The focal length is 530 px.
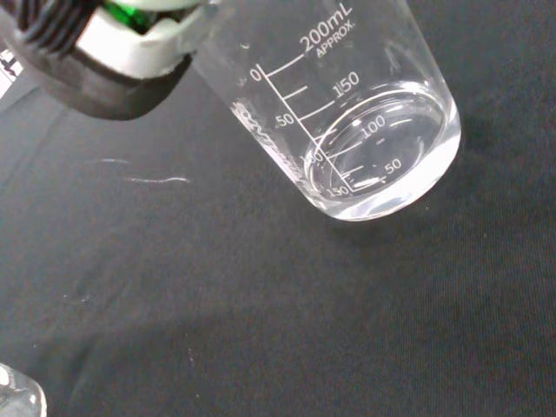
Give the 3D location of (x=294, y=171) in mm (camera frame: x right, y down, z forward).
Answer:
(5, -13, 182)

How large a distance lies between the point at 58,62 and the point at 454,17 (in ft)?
0.609

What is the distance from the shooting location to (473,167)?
0.591 feet

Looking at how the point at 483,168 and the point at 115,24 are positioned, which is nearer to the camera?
the point at 115,24

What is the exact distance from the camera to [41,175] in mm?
433

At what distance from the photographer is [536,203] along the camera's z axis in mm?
158

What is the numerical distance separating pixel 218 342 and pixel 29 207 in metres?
0.271

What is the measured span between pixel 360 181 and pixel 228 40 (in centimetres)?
6.5

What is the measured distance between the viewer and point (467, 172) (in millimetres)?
180

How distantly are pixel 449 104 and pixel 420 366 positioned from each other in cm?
8.9

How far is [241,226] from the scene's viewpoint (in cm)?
23.4

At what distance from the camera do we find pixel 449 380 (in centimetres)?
14.0

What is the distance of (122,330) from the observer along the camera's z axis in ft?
0.774

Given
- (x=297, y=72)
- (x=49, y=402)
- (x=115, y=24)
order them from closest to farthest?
(x=115, y=24) → (x=297, y=72) → (x=49, y=402)

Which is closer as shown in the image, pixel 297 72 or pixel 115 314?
pixel 297 72

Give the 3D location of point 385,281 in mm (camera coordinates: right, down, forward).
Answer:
(34, 23, 171)

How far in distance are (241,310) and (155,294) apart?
0.187 ft

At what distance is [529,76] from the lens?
192 millimetres

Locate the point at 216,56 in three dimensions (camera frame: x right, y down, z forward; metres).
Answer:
(-0.017, -0.042, 0.146)

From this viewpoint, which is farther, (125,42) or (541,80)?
(541,80)

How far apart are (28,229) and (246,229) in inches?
8.56

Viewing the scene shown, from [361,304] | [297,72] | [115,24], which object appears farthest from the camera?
[361,304]

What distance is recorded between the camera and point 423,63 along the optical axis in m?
0.169
